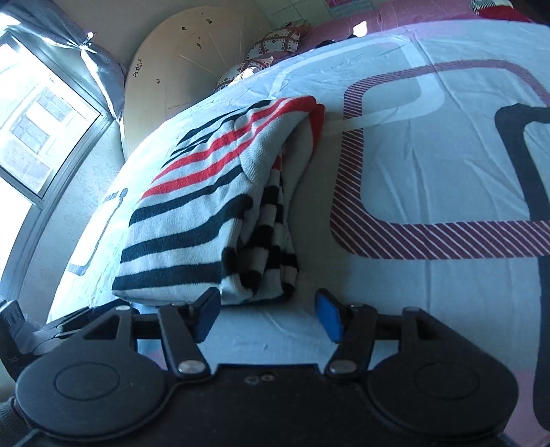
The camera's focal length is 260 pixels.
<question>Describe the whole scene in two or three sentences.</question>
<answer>A striped white, black and red cloth lies folded on a pale sheet printed with large rounded line patterns, on what looks like a bed. Behind it are a rounded beige panel, some patterned fabric items and a window on the left. The black fingers of a gripper reach in from the bottom of the view.</answer>
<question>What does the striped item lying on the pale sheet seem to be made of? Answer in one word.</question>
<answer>Fabric</answer>
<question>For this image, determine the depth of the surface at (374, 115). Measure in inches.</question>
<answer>Approx. 8.9 inches.</answer>
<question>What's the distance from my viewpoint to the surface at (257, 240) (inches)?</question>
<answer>Approx. 6.5 inches.</answer>
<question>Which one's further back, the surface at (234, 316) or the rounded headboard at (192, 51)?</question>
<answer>The rounded headboard at (192, 51).</answer>
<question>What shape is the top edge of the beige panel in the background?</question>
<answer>Its top edge is curved and rounded.</answer>
